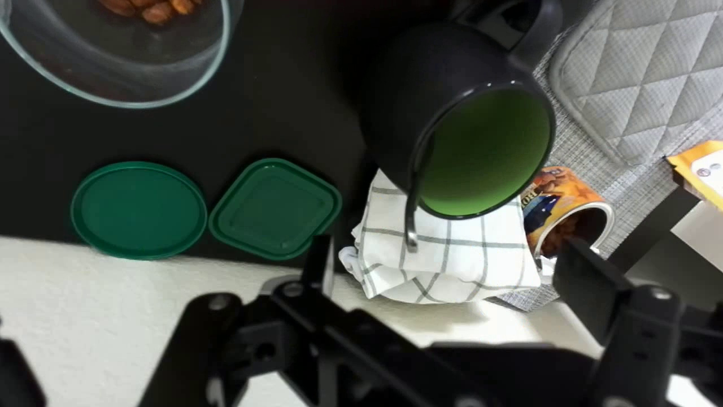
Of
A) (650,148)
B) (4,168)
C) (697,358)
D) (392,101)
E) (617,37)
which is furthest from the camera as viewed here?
(650,148)

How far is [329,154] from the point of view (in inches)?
12.69

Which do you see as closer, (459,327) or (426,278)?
(426,278)

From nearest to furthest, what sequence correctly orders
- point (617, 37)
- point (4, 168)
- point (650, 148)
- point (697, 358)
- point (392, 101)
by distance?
point (697, 358) < point (392, 101) < point (4, 168) < point (617, 37) < point (650, 148)

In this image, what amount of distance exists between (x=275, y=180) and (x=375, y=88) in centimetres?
11.7

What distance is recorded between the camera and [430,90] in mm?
208

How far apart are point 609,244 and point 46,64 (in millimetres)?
560

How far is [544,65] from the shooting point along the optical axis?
0.33 m

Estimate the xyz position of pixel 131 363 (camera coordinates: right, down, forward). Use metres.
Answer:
(-0.145, 0.099, 0.259)

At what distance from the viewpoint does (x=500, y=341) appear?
46.0 cm

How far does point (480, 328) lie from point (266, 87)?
34.1cm

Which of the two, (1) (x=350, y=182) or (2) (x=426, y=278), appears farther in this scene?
(2) (x=426, y=278)

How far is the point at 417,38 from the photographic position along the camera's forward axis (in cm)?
23.9

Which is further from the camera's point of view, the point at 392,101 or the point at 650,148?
the point at 650,148

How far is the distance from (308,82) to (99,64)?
0.13 metres

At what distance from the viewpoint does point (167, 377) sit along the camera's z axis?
0.08 m

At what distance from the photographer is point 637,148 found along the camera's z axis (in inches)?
15.97

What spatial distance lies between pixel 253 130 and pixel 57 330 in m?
0.17

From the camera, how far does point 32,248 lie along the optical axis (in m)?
0.29

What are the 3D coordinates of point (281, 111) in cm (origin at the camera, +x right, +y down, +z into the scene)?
(-5.8, -6.5, 28.9)

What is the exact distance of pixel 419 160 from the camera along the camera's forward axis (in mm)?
213

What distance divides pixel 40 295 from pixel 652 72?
49.2cm

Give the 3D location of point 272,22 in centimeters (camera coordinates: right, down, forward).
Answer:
(-5.6, -11.0, 25.1)
